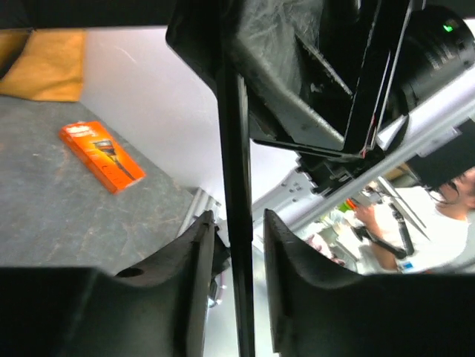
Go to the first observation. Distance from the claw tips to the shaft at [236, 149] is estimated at 0.061 metres.
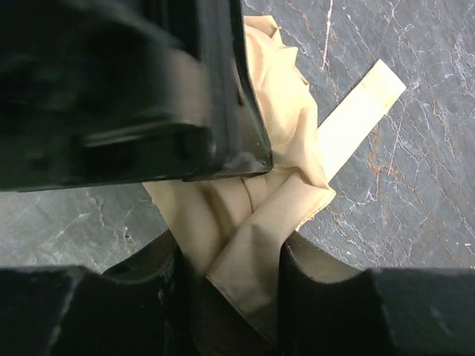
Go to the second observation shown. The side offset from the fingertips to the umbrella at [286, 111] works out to 0.022 metres right.
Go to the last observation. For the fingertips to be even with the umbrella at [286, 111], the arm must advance 0.014 metres.
